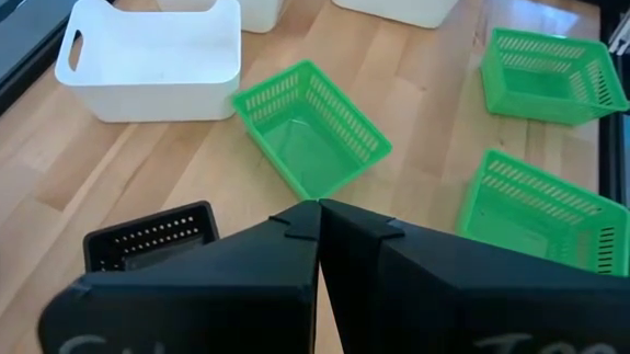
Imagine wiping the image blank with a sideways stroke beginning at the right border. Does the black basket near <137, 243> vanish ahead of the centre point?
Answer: no
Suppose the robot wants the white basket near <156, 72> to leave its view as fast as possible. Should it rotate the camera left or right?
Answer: right
